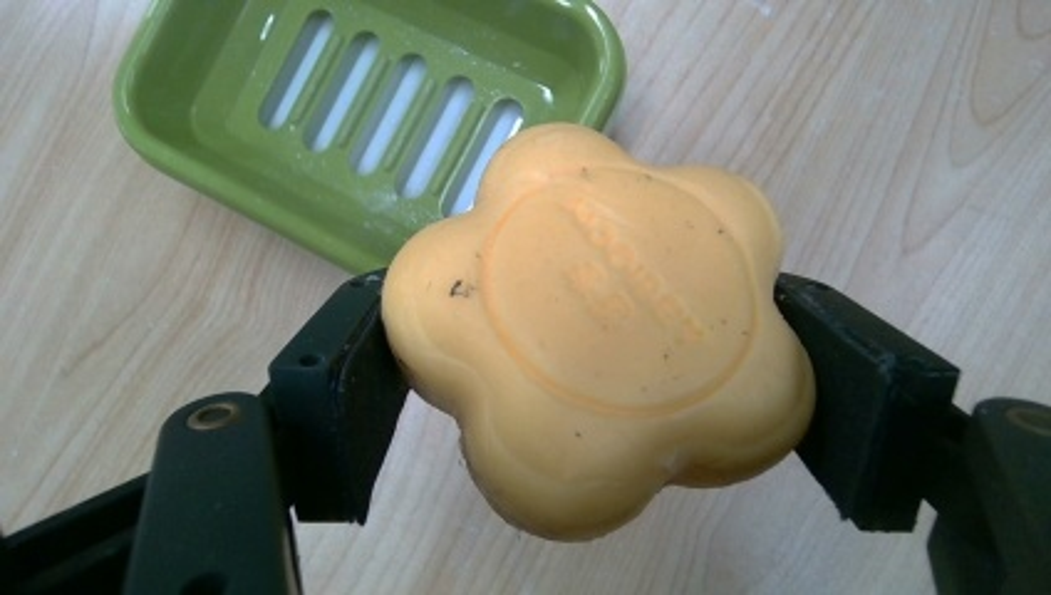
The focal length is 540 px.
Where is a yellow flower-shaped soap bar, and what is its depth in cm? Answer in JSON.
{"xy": [588, 333], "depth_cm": 6.3}
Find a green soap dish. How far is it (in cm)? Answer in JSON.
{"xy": [330, 110], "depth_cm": 16.5}
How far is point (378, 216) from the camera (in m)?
0.161
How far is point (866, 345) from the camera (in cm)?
6.9
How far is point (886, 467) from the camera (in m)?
0.067
